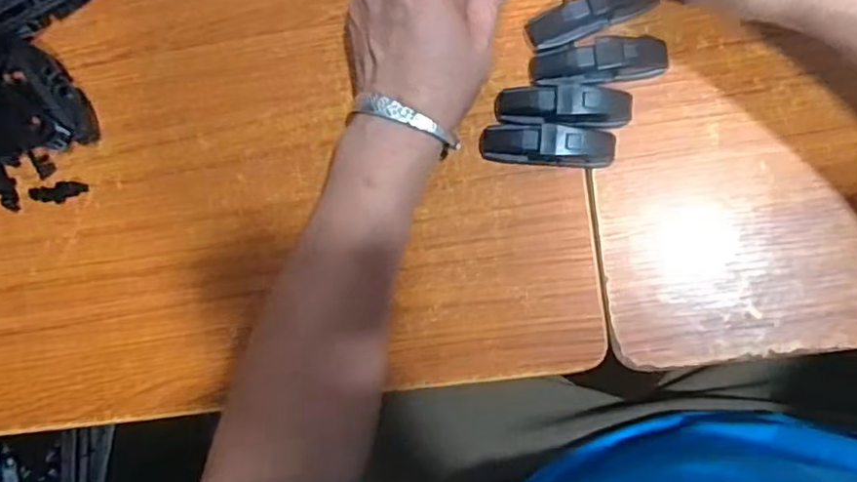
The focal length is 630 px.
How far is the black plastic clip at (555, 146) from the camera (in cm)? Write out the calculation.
Edges: (479, 139), (615, 148)
Actual size ~ 7.8 cm
Apparent size = sqrt((615 - 479)**2 + (148 - 139)**2) = 136 px
Depth = focal length * actual size / apparent size = 630 * 7.8 / 136 = 36.1 cm
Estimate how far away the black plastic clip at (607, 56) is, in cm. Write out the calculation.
Edges: (530, 60), (668, 60)
Actual size ~ 7.8 cm
Apparent size = 668 - 530 = 138 px
Depth = focal length * actual size / apparent size = 630 * 7.8 / 138 = 35.6 cm
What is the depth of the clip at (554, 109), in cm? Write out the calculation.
Edges: (495, 100), (632, 109)
Actual size ~ 7.8 cm
Apparent size = sqrt((632 - 495)**2 + (109 - 100)**2) = 137 px
Depth = focal length * actual size / apparent size = 630 * 7.8 / 137 = 35.9 cm
